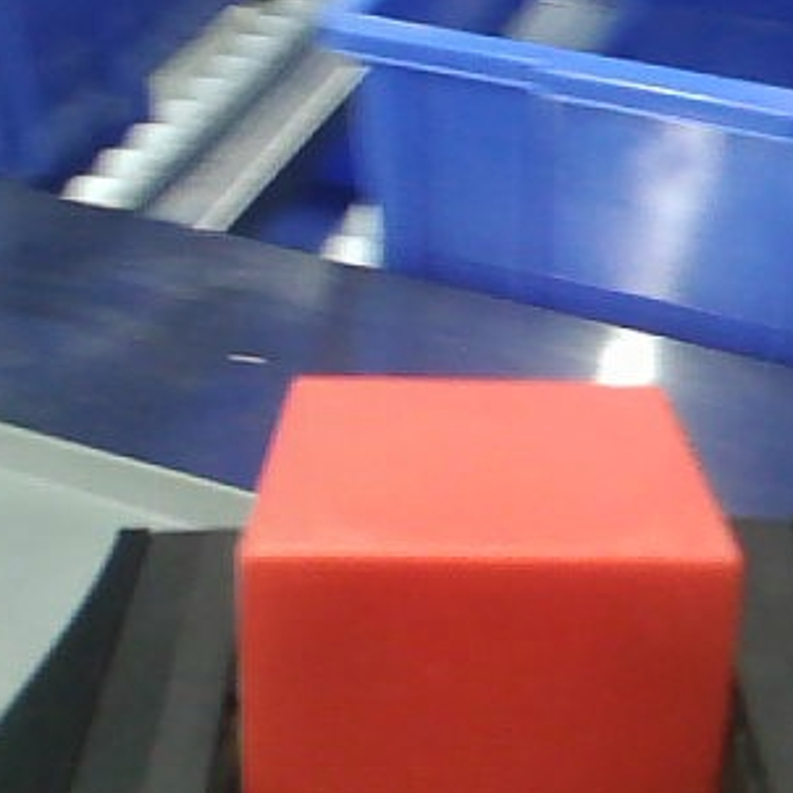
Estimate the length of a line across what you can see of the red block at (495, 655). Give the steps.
Actual size ≈ 3.4 cm
Opposite edges: (240, 655), (733, 655)
Apparent size = 733 - 240 = 493 px
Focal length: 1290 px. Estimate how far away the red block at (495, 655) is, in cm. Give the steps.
Depth = focal length * actual size / apparent size = 1290 * 3.4 / 493 = 8.9 cm
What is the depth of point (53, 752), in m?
0.08
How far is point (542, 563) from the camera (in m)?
0.09
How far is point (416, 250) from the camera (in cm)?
68.3
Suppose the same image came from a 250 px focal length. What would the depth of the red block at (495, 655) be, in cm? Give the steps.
Depth = focal length * actual size / apparent size = 250 * 3.4 / 493 = 1.7 cm
